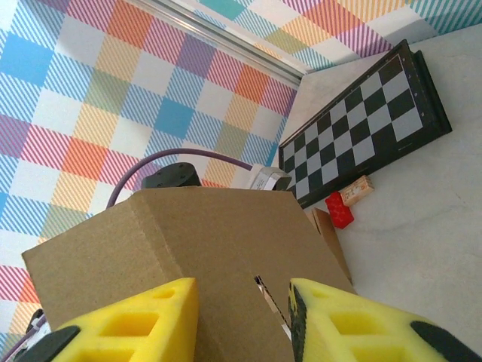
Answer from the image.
Can you tell me the distance from the gripper's fingers to the box @ (x=102, y=259)?
(A) 0.102 meters
(B) 0.048 meters
(B)
